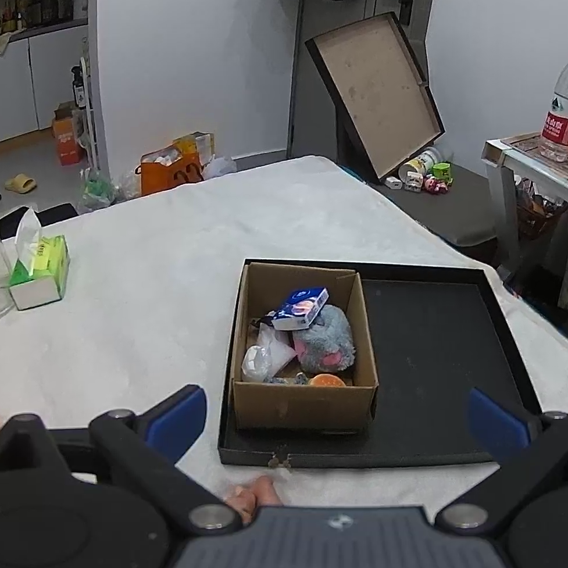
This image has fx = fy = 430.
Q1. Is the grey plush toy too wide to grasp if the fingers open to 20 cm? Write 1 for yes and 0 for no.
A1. 0

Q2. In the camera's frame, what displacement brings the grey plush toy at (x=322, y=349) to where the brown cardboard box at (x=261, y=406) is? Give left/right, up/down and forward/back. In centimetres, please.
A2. left by 6.3 / down by 5.2 / back by 7.0

